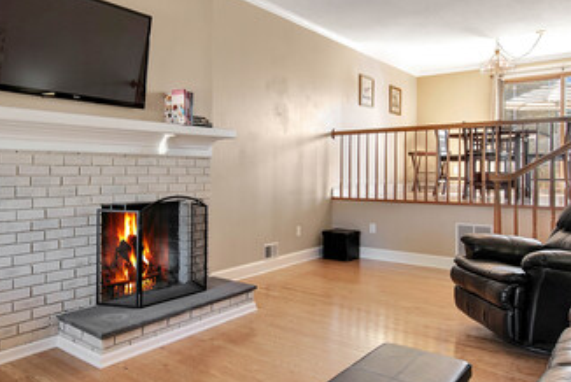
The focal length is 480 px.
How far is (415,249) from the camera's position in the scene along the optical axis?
5.85m

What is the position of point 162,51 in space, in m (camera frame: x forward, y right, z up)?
(3.52, -0.94, 1.06)

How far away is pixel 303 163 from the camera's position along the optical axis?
582cm

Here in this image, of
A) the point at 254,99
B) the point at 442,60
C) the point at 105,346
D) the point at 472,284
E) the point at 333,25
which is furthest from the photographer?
the point at 442,60

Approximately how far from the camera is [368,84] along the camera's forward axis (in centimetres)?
737

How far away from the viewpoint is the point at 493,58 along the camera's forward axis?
7.22 meters

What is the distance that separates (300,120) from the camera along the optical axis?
18.8 feet

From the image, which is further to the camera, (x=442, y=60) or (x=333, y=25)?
(x=442, y=60)

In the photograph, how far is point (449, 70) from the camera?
883 centimetres

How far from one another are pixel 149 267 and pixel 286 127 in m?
2.71

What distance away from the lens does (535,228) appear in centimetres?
505

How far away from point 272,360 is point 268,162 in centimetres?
271

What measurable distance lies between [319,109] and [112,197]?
353cm

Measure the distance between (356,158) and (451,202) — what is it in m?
1.32

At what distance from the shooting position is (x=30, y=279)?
2.68m

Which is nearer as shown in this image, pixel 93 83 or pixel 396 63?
pixel 93 83

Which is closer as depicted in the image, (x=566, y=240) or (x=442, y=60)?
(x=566, y=240)

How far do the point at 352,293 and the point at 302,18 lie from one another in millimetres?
3222

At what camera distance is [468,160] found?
18.6ft

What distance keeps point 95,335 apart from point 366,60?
5947mm

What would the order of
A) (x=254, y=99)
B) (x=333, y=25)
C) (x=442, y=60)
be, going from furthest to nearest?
1. (x=442, y=60)
2. (x=333, y=25)
3. (x=254, y=99)

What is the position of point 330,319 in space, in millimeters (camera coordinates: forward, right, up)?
(3612, 300, -933)

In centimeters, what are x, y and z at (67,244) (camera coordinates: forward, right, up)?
(287, -137, -33)
